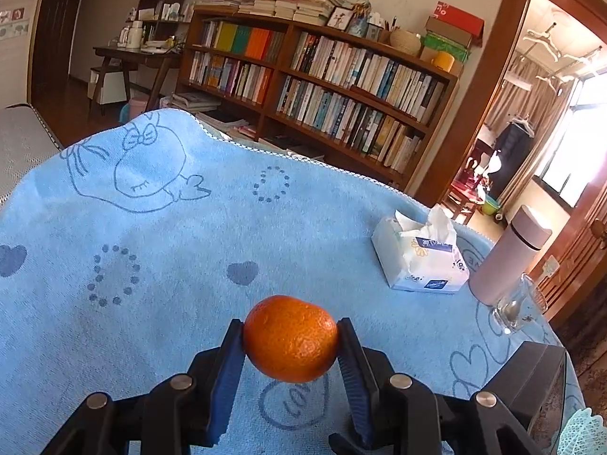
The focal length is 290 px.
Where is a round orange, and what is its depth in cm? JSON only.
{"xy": [289, 336], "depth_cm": 10.1}
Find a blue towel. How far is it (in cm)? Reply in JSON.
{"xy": [118, 263], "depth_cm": 23.4}
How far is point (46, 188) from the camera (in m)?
0.208
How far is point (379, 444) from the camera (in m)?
0.064
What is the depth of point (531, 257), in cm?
31.1
